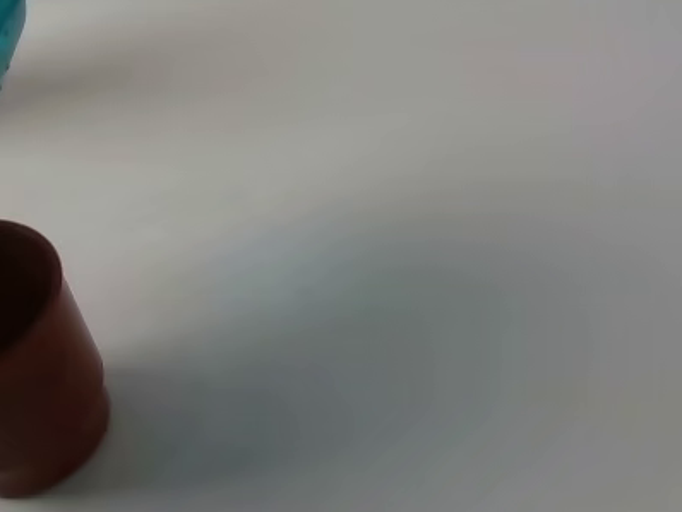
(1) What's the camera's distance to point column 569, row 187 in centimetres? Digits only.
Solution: 49.5
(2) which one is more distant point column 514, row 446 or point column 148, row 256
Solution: point column 148, row 256
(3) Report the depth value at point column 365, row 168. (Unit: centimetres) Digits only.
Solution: 51.9
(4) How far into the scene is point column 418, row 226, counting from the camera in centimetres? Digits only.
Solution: 48.8
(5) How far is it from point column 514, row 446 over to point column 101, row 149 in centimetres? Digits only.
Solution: 26.8
